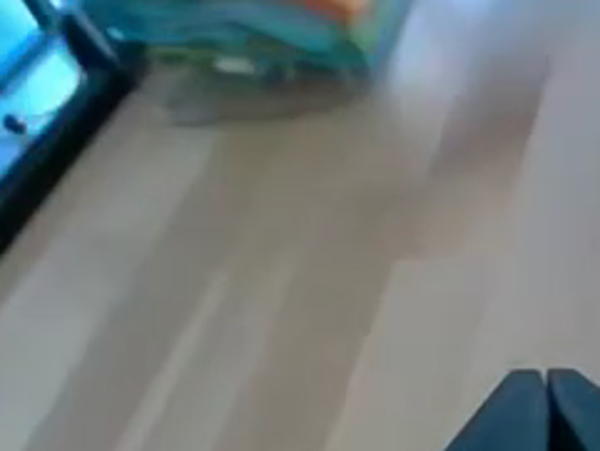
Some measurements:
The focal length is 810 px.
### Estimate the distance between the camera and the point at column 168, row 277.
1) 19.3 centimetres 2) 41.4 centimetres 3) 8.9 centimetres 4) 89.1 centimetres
2

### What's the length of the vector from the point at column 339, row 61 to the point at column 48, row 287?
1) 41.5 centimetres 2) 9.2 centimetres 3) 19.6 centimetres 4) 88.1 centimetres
3

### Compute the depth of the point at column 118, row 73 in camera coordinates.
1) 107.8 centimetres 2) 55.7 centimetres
2

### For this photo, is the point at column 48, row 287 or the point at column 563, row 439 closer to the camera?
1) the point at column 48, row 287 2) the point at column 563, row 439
2

